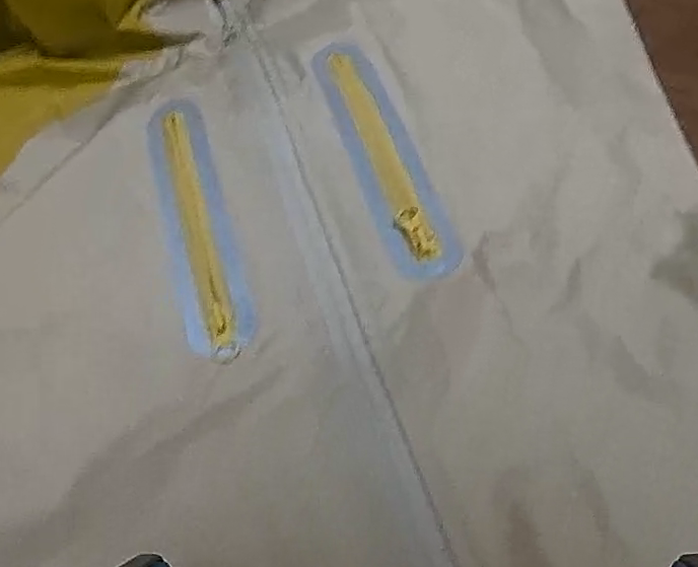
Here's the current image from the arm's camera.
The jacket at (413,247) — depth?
Approximately 0.335 m.
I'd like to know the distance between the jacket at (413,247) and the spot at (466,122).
Approximately 0.081 m.
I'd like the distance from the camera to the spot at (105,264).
Approximately 0.350 m.
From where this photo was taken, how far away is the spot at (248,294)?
Approximately 0.331 m.
